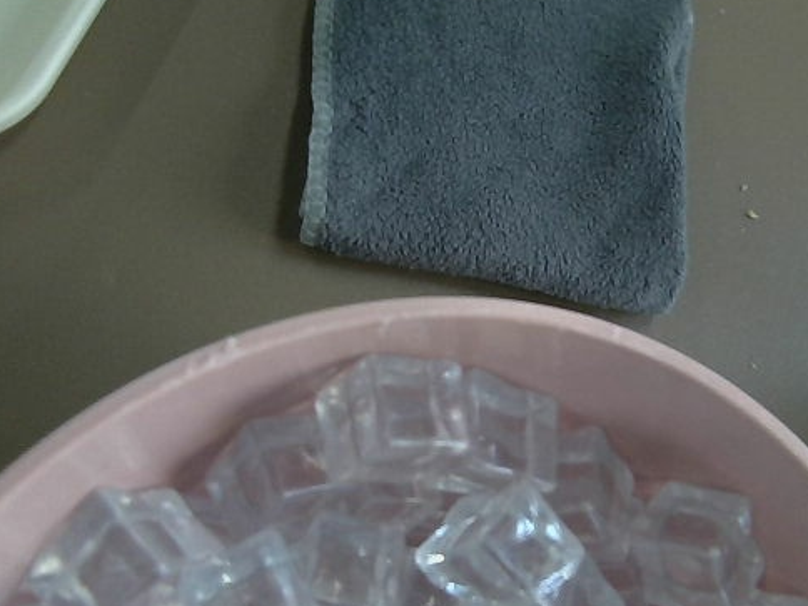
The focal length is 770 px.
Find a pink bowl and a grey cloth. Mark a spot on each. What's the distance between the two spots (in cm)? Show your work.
Pink bowl: at (681, 424), depth ~ 16.4 cm
Grey cloth: at (496, 137), depth ~ 24.0 cm
Difference in the image plane ~ 9.2 cm
Depth difference = 24.0 - 16.4 = 7.6 cm
Straight-line distance = sqrt(difference in the image plane**2 + depth difference**2) = sqrt(9.2**2 + 7.6**2) = 11.9 cm
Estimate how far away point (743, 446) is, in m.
0.162
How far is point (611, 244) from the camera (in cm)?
24.4
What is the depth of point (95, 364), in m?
0.204
